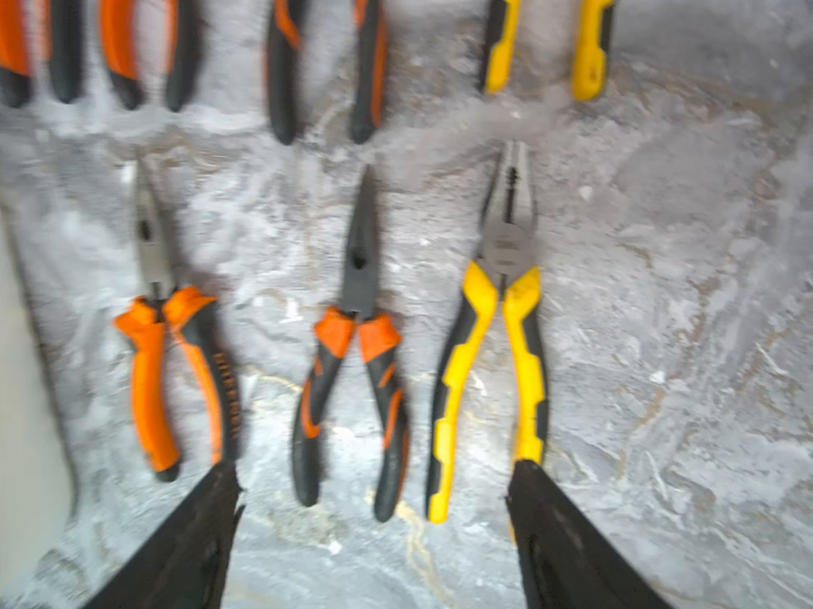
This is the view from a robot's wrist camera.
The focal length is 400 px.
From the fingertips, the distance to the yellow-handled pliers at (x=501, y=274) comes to 4.4 in.
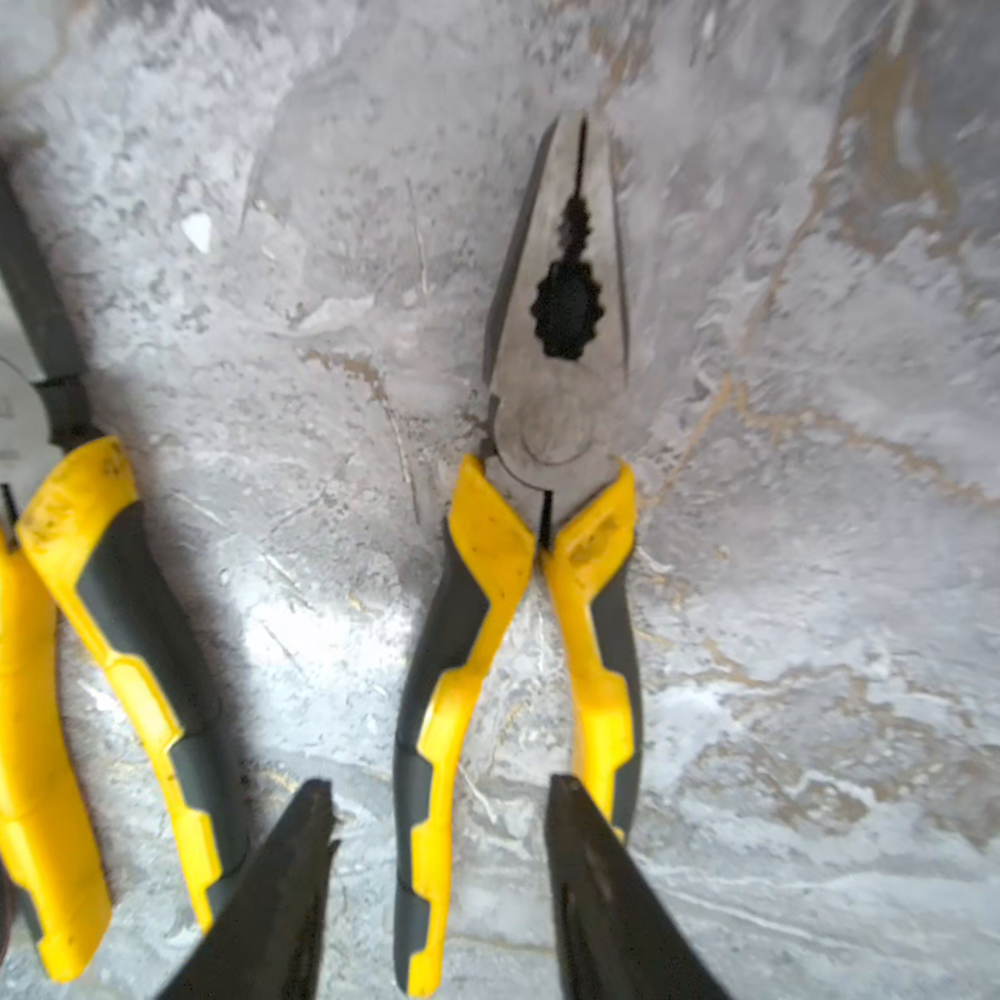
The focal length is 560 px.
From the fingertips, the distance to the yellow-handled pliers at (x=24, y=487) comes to 3.7 in.
